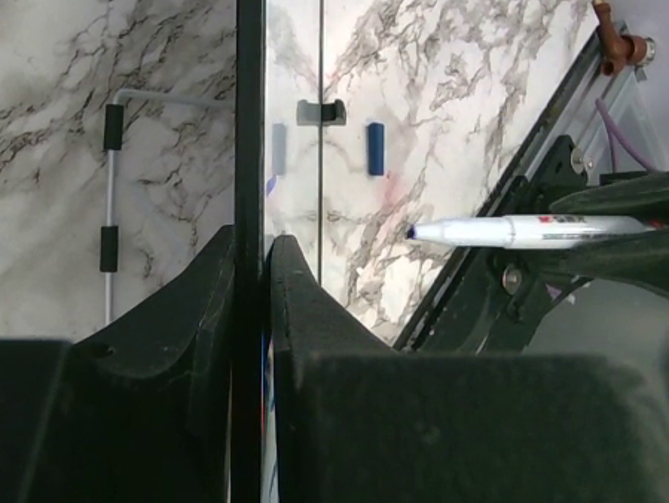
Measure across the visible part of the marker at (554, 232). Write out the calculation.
True size ≈ 6.9 cm
Edges: (409, 232), (645, 232)
Size in the image = 645 - 409 = 236 px
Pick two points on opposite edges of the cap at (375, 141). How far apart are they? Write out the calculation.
True size ≈ 4.3 cm
Edges: (375, 122), (375, 176)
Size in the image = 176 - 122 = 54 px
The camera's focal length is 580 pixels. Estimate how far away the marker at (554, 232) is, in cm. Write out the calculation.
Depth = focal length × true size / size in the image = 580 × 6.9 / 236 = 17.0 cm
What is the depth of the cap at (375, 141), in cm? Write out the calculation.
Depth = focal length × true size / size in the image = 580 × 4.3 / 54 = 46.2 cm
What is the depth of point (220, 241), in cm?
13.4
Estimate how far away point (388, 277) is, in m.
0.476
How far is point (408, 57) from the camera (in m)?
0.498
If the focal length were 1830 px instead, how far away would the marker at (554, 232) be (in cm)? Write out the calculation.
Depth = focal length × true size / size in the image = 1830 × 6.9 / 236 = 53.5 cm
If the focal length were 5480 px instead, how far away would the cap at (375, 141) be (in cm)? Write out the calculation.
Depth = focal length × true size / size in the image = 5480 × 4.3 / 54 = 436.4 cm
